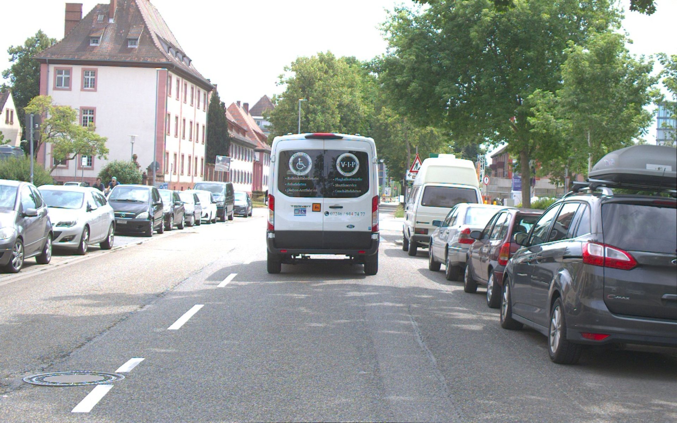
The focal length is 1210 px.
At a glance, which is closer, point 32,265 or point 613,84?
point 32,265

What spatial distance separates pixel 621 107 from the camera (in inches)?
1255

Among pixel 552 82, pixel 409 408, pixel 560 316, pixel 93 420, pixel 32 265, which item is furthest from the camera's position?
pixel 552 82

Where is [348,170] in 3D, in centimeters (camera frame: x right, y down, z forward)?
(22, -62, 2042)

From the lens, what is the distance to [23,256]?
2081 cm

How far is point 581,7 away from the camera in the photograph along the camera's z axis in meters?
41.0

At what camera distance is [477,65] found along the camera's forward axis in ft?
147

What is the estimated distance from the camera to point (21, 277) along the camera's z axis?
1999 cm

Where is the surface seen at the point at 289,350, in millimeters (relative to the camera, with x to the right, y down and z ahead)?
(-447, 1366, 11564)

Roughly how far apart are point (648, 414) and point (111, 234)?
20698mm

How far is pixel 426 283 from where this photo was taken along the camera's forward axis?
66.5ft

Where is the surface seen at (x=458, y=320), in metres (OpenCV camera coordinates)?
(1.50, 1.37, 14.76)

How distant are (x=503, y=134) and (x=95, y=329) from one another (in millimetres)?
35683

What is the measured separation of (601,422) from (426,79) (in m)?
34.6

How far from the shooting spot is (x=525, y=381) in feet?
33.1

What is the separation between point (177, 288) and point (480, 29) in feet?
82.7

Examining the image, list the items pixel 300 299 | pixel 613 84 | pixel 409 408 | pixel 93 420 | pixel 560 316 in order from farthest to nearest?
pixel 613 84 > pixel 300 299 > pixel 560 316 > pixel 409 408 > pixel 93 420

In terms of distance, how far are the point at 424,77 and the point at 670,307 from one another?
33.0m

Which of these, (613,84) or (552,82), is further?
(552,82)

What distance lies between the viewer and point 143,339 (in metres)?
12.2

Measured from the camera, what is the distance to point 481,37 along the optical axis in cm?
4288

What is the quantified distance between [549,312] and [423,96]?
31.5m

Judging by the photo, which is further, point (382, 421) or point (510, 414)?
point (510, 414)
